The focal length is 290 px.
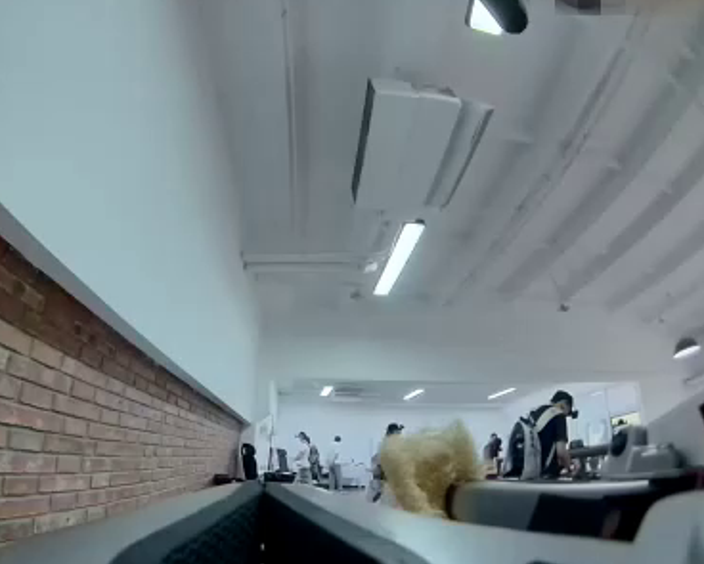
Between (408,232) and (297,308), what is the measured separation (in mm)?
2012

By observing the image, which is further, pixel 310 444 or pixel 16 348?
pixel 310 444

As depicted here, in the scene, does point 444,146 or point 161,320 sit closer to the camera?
point 161,320

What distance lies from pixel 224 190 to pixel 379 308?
2906 mm

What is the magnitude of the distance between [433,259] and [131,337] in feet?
11.165

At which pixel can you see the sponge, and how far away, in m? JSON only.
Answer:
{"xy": [431, 465], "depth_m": 0.132}

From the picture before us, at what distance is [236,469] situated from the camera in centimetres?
280.0

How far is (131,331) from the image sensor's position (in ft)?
2.410

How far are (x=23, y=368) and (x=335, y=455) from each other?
5168 millimetres

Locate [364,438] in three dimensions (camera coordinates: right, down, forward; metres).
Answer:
(0.350, 2.776, 4.861)

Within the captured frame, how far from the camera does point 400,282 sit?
406.6cm

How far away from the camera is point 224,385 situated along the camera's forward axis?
187.4cm

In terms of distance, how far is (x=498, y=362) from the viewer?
4.475 m

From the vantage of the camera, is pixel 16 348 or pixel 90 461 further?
pixel 90 461

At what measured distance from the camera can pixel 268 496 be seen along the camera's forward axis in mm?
81

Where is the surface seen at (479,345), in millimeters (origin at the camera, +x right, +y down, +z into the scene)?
(1975, 894, 4493)

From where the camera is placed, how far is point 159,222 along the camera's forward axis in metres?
0.919

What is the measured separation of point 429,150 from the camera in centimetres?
190.8
